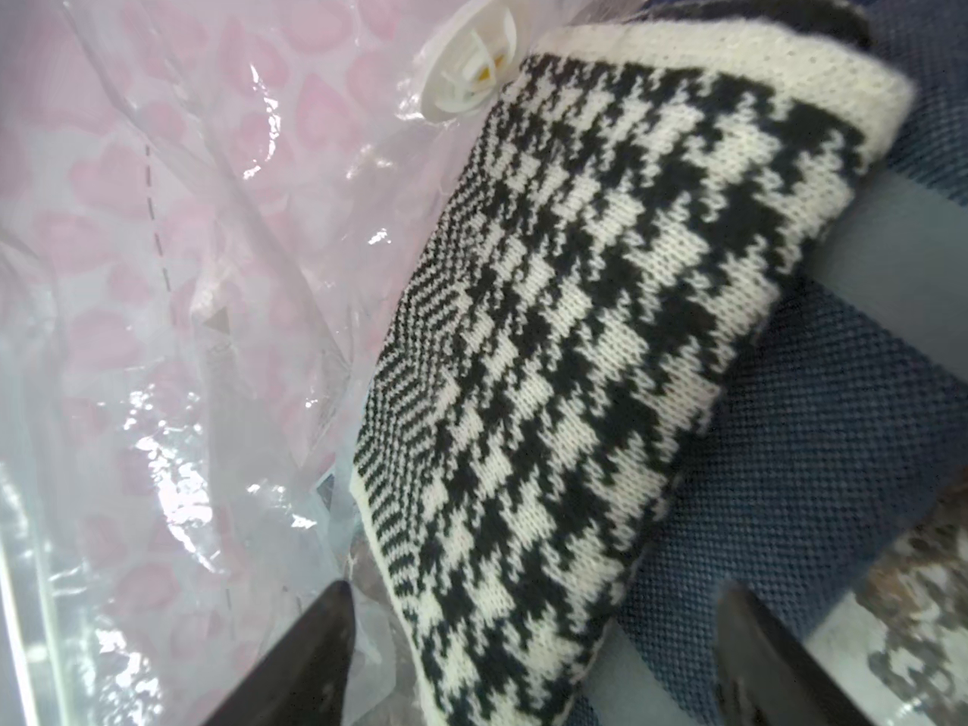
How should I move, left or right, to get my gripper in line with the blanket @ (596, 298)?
In the photo, the blanket @ (596, 298) is found to the right of the gripper.
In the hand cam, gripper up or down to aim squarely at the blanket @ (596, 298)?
As shown by the wrist cam, the gripper reaches the blanket @ (596, 298) in aim by moving up.
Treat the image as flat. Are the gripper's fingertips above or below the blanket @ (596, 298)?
In the image, the gripper's fingertips are below the blanket @ (596, 298).
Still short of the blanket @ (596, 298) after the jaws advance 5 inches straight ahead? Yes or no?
No.
